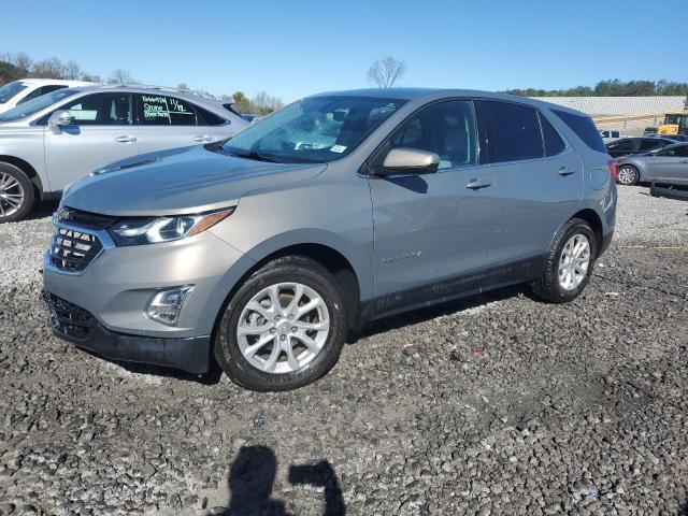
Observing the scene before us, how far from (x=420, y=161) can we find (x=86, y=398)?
2348 mm

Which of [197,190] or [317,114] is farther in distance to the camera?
[317,114]

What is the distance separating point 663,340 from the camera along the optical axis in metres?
4.68

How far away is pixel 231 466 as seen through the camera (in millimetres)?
2844

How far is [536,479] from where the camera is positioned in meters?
2.85

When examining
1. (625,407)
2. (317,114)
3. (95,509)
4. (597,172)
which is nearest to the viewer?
(95,509)

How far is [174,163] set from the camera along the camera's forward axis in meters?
3.84

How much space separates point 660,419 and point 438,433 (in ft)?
4.41

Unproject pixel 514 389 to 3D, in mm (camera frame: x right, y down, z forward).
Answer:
(1058, 818, 3752)

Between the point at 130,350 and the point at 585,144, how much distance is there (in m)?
4.20

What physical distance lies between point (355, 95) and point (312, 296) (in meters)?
1.80

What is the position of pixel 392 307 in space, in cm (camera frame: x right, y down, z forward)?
(32, 33, 398)

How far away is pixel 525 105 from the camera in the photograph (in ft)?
16.2

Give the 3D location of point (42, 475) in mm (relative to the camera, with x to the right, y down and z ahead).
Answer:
(-1330, 960, 2666)

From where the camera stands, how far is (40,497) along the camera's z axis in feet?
8.31

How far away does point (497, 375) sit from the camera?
3.93 metres

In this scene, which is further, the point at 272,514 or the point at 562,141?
the point at 562,141

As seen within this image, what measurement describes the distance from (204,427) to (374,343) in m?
1.55

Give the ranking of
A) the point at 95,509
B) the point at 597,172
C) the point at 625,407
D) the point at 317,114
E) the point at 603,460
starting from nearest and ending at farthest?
the point at 95,509 < the point at 603,460 < the point at 625,407 < the point at 317,114 < the point at 597,172

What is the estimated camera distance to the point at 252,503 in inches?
102

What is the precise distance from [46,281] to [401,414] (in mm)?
2128

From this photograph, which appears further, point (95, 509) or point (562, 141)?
point (562, 141)

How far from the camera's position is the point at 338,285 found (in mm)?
3709
